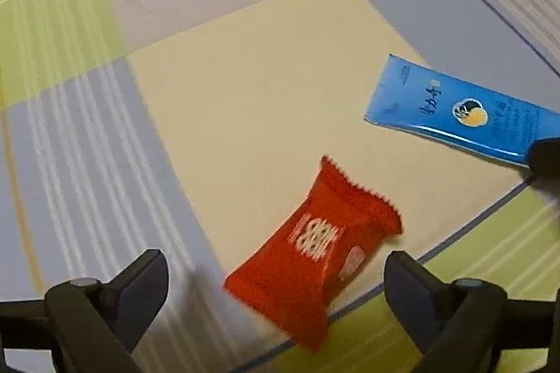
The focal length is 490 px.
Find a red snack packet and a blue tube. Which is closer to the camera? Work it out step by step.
Red snack packet: pixel (317, 250), depth: about 17.4 cm
Blue tube: pixel (420, 101), depth: about 24.2 cm
Depths: 17.4 < 24.2
Closer to the camera: red snack packet
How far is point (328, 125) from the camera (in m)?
0.237
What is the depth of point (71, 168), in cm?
21.9
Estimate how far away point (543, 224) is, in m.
0.208
